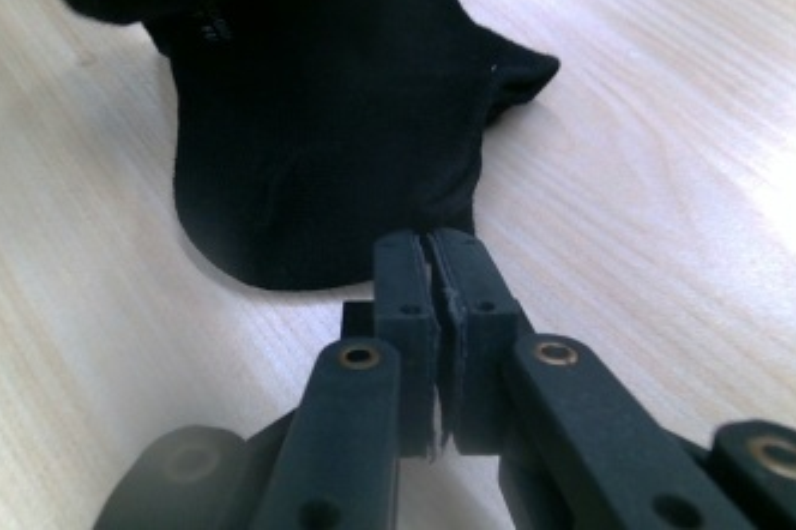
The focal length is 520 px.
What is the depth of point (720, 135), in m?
0.144
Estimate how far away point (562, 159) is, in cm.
13.8
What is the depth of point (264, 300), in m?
0.116
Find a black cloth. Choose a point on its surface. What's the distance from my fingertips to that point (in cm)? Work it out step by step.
Where the fingertips would meet: pixel (419, 272), depth ≈ 11.2 cm
Black cloth: pixel (346, 80), depth ≈ 13.7 cm
Ahead = object depth − fingertip depth = 13.7 − 11.2 = 2.5 cm
Right of the fingertips ≈ -1.7 cm
Down from the fingertips ≈ -4.9 cm
Straight-line distance = √(ahead² + right² + down²) = √(2.5² + (-1.7)² + (-4.9)²) = 5.8 cm
